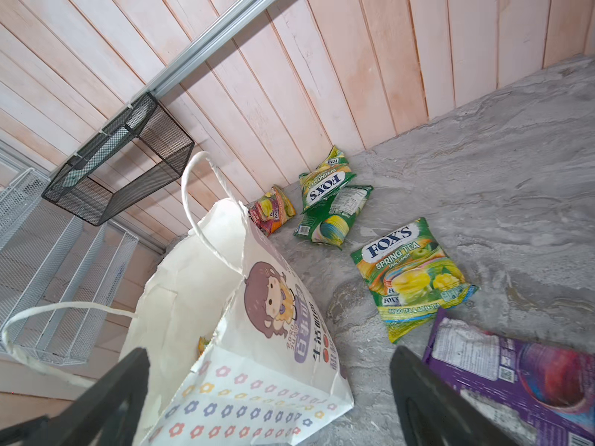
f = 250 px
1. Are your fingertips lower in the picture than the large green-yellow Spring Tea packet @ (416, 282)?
Yes.
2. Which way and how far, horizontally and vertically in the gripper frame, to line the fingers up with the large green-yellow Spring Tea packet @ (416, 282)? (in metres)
Go 0.220 metres right and 0.155 metres down.
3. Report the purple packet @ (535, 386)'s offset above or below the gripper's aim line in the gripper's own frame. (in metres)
It's 0.176 metres down.
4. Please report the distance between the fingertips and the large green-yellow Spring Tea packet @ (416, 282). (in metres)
Estimated at 0.349 metres.
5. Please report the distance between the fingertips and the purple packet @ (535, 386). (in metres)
Estimated at 0.345 metres.
